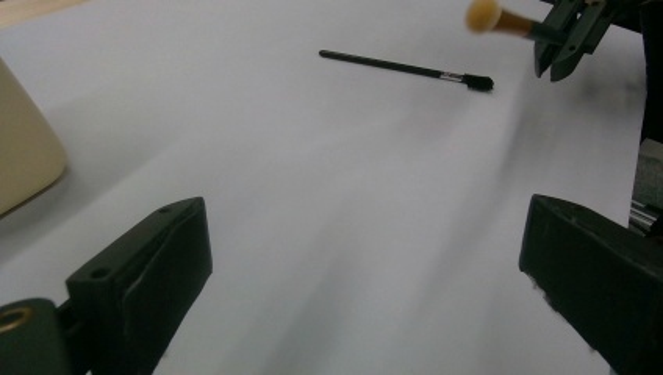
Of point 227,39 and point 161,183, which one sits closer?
point 161,183

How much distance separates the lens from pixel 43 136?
0.179 m

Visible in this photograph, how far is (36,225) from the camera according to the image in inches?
7.23

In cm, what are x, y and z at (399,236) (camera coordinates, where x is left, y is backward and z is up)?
(-4.0, -20.3, -2.9)

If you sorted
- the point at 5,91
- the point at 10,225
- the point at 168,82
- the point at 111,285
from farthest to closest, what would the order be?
the point at 168,82 → the point at 10,225 → the point at 5,91 → the point at 111,285

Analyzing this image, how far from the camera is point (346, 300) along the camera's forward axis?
0.175 meters

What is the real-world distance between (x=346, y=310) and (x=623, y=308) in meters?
0.126

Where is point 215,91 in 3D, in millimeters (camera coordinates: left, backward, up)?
(93, -270, 77)

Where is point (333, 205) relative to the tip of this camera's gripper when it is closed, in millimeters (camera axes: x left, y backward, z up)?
(9, -98, -4)

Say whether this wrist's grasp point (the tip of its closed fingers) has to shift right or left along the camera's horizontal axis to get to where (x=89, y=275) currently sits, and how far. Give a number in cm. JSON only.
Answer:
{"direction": "left", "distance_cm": 5.1}

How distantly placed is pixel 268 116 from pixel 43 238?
6.07 inches

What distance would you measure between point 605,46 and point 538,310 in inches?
14.54

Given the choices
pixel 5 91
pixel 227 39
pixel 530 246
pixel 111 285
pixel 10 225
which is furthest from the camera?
pixel 227 39

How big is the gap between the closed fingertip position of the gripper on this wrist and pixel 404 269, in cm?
9.1

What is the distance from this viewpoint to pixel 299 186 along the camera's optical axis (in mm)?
218

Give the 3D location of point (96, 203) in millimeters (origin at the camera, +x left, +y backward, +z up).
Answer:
(137, -195, -10)

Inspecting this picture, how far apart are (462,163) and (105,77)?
0.284 meters

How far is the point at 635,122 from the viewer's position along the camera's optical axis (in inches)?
11.82

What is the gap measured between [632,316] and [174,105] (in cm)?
27.3

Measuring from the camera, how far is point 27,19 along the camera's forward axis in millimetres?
304

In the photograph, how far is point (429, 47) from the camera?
34.6cm

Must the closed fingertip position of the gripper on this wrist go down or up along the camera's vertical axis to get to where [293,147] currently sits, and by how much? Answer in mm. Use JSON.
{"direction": "up", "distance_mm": 35}

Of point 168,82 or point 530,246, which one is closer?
point 530,246

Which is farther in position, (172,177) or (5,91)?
(172,177)

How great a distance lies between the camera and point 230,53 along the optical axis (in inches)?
11.94

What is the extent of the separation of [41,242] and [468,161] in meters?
0.268

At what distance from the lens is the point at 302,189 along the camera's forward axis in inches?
8.54
